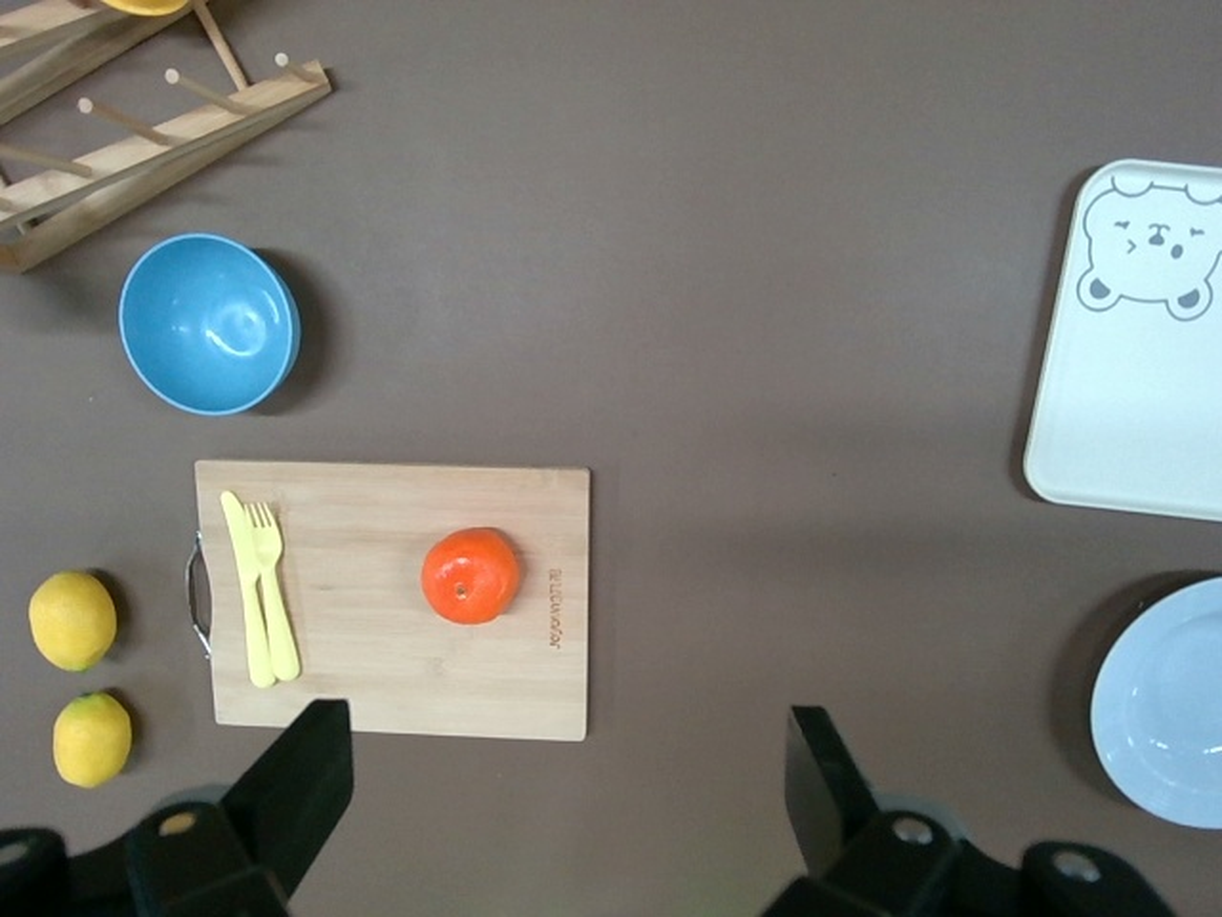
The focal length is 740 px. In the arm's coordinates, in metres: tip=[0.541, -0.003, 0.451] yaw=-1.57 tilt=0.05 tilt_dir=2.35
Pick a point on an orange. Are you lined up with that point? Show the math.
Orange: pixel (468, 574)
Spot straight below the gripper: (625, 473)
Gap right in the picture ≈ -0.119 m
Gap up in the picture ≈ -0.066 m
Picture right, in the arm's axes = (cos(yaw), sin(yaw)) = (cos(-1.57), sin(-1.57)) = (0.001, -1.000)
Picture up, in the arm's axes = (-sin(yaw), cos(yaw)) = (1.000, 0.001)
Move = gap right · picture right + gap up · picture up = -0.119 · (0.001, -1.000) + (-0.066) · (1.000, 0.001) = (-0.066, 0.119) m
Target = tip + move = (0.541, -0.003) + (-0.066, 0.119) = (0.475, 0.116) m
Length of the move = √((-0.066)² + 0.119²) = 0.136 m
Lined up (within 0.02 m)? 0.136 ≥ 0.02, so no
